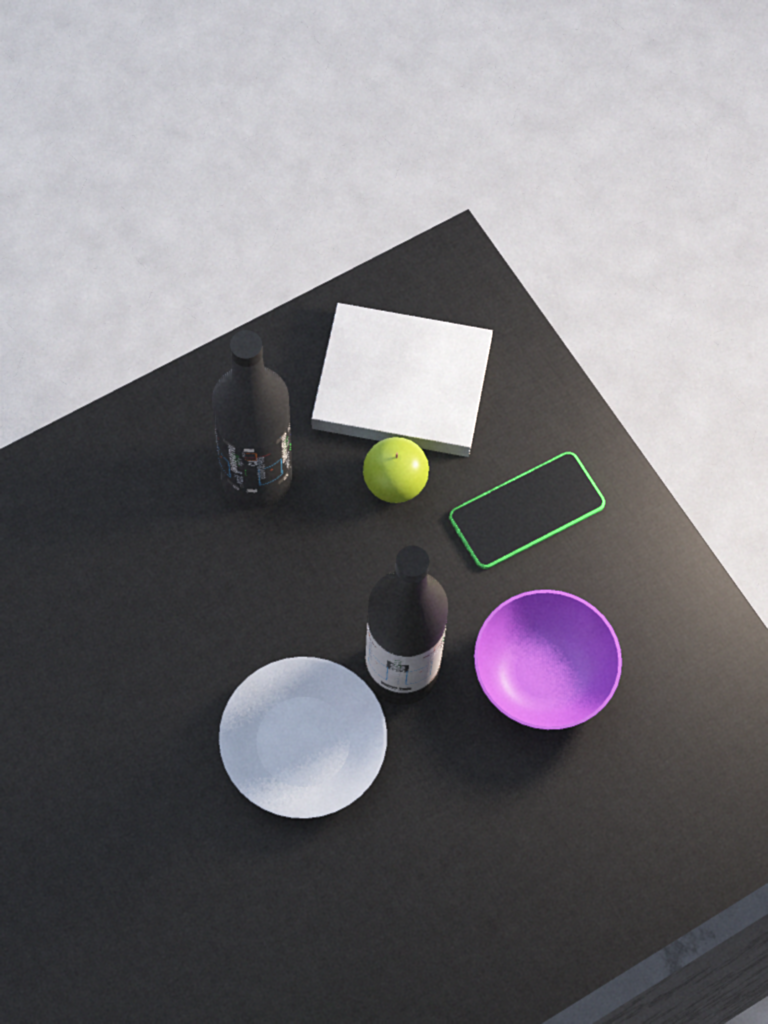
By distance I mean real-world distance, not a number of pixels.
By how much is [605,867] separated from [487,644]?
0.833ft

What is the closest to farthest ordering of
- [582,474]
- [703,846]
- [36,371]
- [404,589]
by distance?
[404,589] → [703,846] → [582,474] → [36,371]

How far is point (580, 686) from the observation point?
2.117 meters

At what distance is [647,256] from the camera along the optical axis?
324.6 cm

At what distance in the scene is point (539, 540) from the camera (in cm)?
217.7

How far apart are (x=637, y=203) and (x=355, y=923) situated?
1.608 metres

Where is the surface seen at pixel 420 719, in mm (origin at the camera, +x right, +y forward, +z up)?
(37, 2104, -212)

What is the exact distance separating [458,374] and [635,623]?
332 mm

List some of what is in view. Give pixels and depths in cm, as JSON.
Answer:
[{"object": "bottle", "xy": [405, 630], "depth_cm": 192.6}]

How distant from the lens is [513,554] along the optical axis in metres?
2.171

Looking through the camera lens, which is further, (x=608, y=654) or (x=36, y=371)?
(x=36, y=371)

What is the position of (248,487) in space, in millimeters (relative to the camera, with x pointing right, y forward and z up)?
(-141, 2141, 25)

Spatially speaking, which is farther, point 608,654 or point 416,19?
point 416,19

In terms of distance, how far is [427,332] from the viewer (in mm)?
2251

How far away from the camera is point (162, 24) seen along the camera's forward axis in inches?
133.78

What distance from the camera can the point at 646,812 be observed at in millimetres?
2071

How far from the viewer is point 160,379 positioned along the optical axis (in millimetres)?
2249

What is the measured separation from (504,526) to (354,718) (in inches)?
10.44
